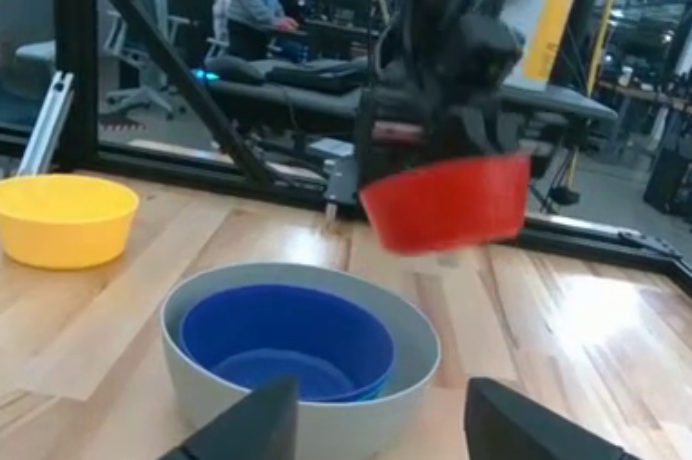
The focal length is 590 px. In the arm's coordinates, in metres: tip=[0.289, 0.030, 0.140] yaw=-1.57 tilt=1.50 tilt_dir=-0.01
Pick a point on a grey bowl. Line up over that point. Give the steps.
Grey bowl: pixel (348, 430)
Going straight down, the gripper lands: below the picture
Gap right in the picture ≈ 0.014 m
Gap up in the picture ≈ 0.145 m
Picture right, in the arm's axes = (cos(yaw), sin(yaw)) = (cos(-1.57), sin(-1.57)) = (0.001, -1.000)
Picture up, in the arm's axes = (-sin(yaw), cos(yaw)) = (1.000, 0.001)
Move = gap right × picture right + gap up × picture up = 0.014 × (0.001, -1.000) + 0.145 × (1.000, 0.001) = (0.145, -0.014) m
Goal = tip + move = (0.289, 0.030) + (0.145, -0.014) = (0.434, 0.016) m
Length of the move = √(0.145² + (-0.014)²) = 0.146 m
Already lined up (within 0.02 m)? 0.146 ≥ 0.02, so no
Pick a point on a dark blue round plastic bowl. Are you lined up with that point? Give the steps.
Dark blue round plastic bowl: pixel (263, 330)
Going straight down, the gripper lands: below the picture
Gap right in the picture ≈ -0.039 m
Gap up in the picture ≈ 0.245 m
Picture right, in the arm's axes = (cos(yaw), sin(yaw)) = (cos(-1.57), sin(-1.57)) = (0.001, -1.000)
Picture up, in the arm's axes = (-sin(yaw), cos(yaw)) = (1.000, 0.001)
Move = gap right × picture right + gap up × picture up = -0.039 × (0.001, -1.000) + 0.245 × (1.000, 0.001) = (0.245, 0.039) m
Goal = tip + move = (0.289, 0.030) + (0.245, 0.039) = (0.534, 0.069) m
Length of the move = √(0.245² + 0.039²) = 0.248 m
Lined up (within 0.02 m)? 0.248 ≥ 0.02, so no
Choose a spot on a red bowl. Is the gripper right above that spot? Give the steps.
Red bowl: pixel (444, 205)
Going straight down, the gripper lands: below the picture
Gap right in the picture ≈ 0.058 m
Gap up in the picture ≈ 0.253 m
Picture right, in the arm's axes = (cos(yaw), sin(yaw)) = (cos(-1.57), sin(-1.57)) = (0.001, -1.000)
Picture up, in the arm's axes = (-sin(yaw), cos(yaw)) = (1.000, 0.001)
Move = gap right × picture right + gap up × picture up = 0.058 × (0.001, -1.000) + 0.253 × (1.000, 0.001) = (0.253, -0.058) m
Goal = tip + move = (0.289, 0.030) + (0.253, -0.058) = (0.542, -0.028) m
Length of the move = √(0.253² + (-0.058)²) = 0.260 m
Lined up (within 0.02 m)? 0.260 ≥ 0.02, so no
